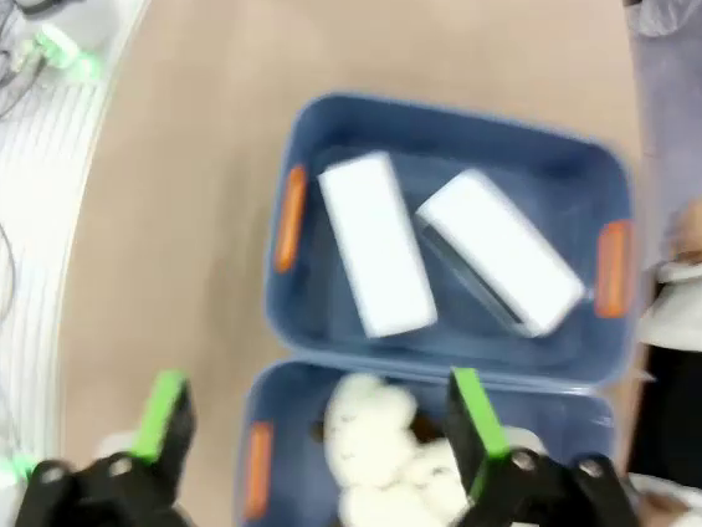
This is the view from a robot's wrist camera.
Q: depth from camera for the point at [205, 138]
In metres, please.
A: 0.423 metres
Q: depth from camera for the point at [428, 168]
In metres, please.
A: 0.407 metres
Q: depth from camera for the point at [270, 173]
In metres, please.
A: 0.417 metres
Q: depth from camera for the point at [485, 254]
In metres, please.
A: 0.320 metres
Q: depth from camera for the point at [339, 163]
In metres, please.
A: 0.410 metres
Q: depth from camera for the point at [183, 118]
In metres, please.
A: 0.426 metres
